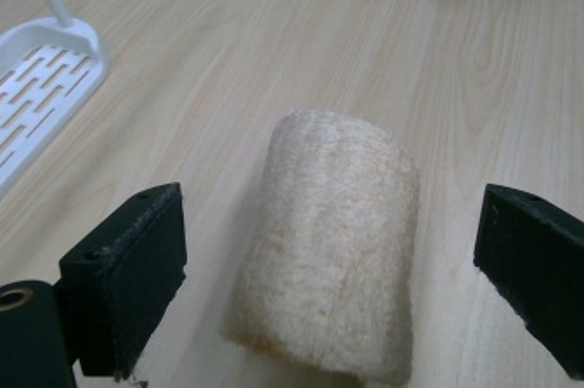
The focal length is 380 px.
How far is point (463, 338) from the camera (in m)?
0.152
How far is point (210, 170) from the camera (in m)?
0.193
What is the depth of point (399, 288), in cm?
11.1
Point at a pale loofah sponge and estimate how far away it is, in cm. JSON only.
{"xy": [319, 309], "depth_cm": 9.9}
